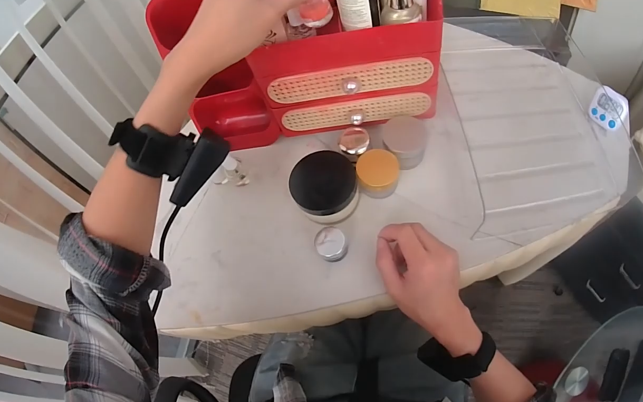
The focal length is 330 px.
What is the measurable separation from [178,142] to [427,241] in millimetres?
248

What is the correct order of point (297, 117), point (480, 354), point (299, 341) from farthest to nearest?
point (299, 341), point (297, 117), point (480, 354)

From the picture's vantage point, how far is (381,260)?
333 millimetres

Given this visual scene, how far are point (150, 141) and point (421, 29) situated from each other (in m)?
0.28

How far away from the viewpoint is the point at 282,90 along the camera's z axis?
359 millimetres

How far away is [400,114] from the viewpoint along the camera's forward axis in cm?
39.3

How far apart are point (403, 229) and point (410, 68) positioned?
17.6 centimetres

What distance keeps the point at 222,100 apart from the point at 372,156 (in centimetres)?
24.5

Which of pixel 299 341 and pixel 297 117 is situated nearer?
pixel 297 117

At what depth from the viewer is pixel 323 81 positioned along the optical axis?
0.35 m

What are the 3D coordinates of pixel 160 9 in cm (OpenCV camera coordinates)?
(-19.4, -21.9, 30.0)

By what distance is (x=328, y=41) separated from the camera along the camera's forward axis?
0.30 m

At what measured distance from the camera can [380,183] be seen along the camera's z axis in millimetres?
367

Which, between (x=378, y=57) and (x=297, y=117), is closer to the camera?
(x=378, y=57)

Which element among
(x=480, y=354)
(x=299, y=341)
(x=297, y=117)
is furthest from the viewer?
(x=299, y=341)

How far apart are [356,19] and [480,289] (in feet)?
3.23

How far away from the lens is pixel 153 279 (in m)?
0.25

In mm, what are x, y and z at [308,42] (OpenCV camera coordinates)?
(-14, -163, 307)

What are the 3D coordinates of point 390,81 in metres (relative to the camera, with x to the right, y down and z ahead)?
(0.079, -0.134, 0.343)

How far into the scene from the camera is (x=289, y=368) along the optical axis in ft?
1.56

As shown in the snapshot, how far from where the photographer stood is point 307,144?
449 mm

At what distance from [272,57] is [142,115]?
0.17 metres

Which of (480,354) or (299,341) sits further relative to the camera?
(299,341)
